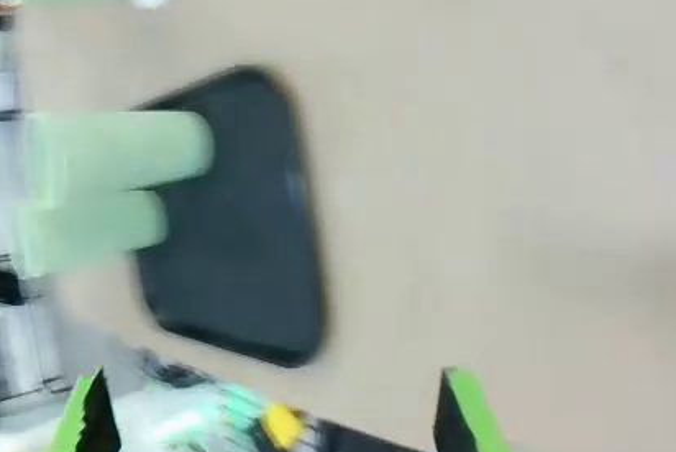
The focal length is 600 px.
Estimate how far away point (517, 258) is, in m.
0.34
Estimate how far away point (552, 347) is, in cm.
32.6
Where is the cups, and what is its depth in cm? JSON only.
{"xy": [115, 150], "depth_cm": 50.3}
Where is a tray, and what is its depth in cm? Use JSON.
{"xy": [237, 226], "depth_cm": 55.9}
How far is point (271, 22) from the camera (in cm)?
47.2
